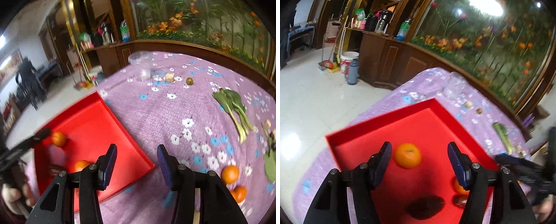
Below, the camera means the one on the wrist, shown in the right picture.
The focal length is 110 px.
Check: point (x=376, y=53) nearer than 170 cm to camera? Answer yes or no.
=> Yes.
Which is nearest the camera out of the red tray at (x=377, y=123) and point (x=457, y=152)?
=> Point (x=457, y=152).
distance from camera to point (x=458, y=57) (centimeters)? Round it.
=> Approx. 117 cm.
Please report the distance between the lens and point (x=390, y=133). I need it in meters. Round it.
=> Approx. 0.18 m.
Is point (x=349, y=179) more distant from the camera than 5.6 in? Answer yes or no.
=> No.
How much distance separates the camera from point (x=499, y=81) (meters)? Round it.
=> Approx. 1.13 m.
